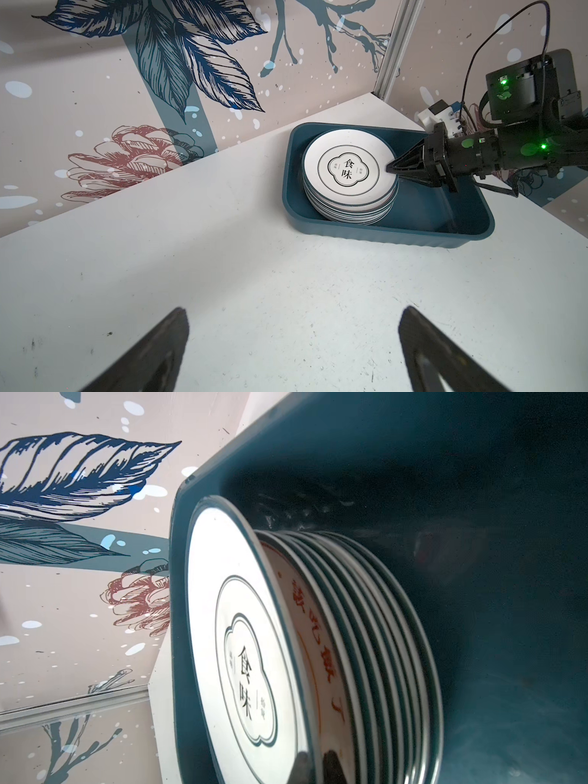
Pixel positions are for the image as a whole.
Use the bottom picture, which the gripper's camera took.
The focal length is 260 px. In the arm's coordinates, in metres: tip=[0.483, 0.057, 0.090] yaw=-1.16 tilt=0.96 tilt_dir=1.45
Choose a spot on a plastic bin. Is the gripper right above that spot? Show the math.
Plastic bin: at (546, 590)
Spot straight below the gripper: (410, 715)
Offset right in the picture ≈ 0.053 m
Offset up in the picture ≈ 0.060 m
Picture right, in the arm's axes = (cos(yaw), sin(yaw)) = (cos(-1.16), sin(-1.16)) = (0.399, -0.917)
Picture up, in the arm's axes = (-sin(yaw), cos(yaw)) = (0.917, 0.399)
Move = offset right · picture right + offset up · picture up = 0.053 · (0.399, -0.917) + 0.060 · (0.917, 0.399) = (0.076, -0.025) m
Target = tip + move = (0.483, 0.057) + (0.076, -0.025) = (0.559, 0.032) m
Length of the move = √(0.076² + (-0.025)²) = 0.080 m
Lined up (within 0.02 m)? 0.080 ≥ 0.02, so no
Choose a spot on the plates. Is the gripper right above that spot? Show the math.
Plates: at (254, 669)
Spot straight below the gripper: (410, 715)
Offset right in the picture ≈ -0.057 m
Offset up in the picture ≈ 0.022 m
Picture right, in the arm's axes = (cos(yaw), sin(yaw)) = (cos(-1.16), sin(-1.16)) = (0.399, -0.917)
Picture up, in the arm's axes = (-sin(yaw), cos(yaw)) = (0.917, 0.399)
Move = offset right · picture right + offset up · picture up = -0.057 · (0.399, -0.917) + 0.022 · (0.917, 0.399) = (-0.003, 0.061) m
Target = tip + move = (0.483, 0.057) + (-0.003, 0.061) = (0.480, 0.118) m
Length of the move = √((-0.003)² + 0.061²) = 0.061 m
Lined up (within 0.02 m)? 0.061 ≥ 0.02, so no
